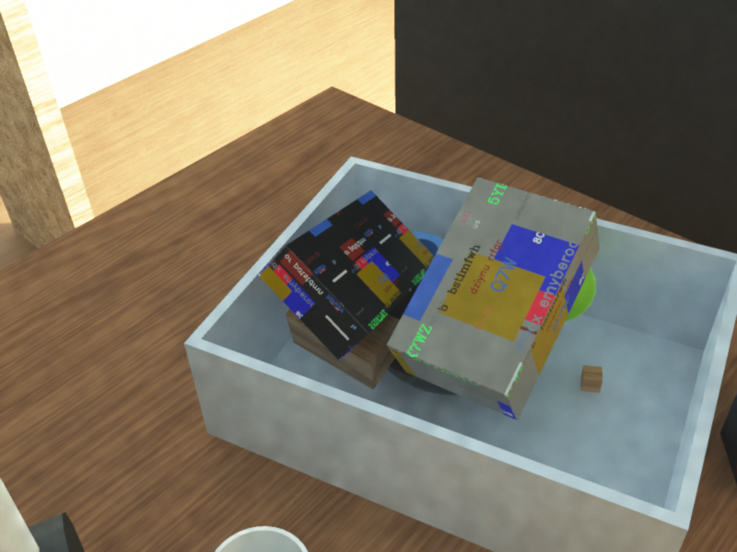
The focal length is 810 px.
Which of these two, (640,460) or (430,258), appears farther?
(430,258)

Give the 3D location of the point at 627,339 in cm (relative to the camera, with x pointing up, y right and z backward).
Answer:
(-6.3, 26.0, -81.6)

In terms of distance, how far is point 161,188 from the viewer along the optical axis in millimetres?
1039

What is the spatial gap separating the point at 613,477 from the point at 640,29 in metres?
0.588

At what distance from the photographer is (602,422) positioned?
2.426ft

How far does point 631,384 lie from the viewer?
772 millimetres

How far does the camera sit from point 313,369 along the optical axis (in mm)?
798

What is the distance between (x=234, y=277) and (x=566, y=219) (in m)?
0.406

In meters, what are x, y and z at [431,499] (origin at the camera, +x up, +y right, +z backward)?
(-0.177, 0.050, -0.645)

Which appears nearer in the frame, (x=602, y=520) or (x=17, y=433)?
(x=602, y=520)

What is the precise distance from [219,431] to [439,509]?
0.703 ft

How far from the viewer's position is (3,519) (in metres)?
0.433

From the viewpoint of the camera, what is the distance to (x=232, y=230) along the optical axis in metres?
0.970

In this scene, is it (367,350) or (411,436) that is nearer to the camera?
(411,436)

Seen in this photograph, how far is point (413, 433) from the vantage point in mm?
600

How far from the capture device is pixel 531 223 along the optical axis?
0.651 m

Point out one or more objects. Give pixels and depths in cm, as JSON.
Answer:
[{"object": "cube", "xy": [591, 378], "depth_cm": 75.6}, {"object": "box", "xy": [497, 295], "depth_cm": 63.1}]

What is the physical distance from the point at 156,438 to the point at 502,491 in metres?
0.328
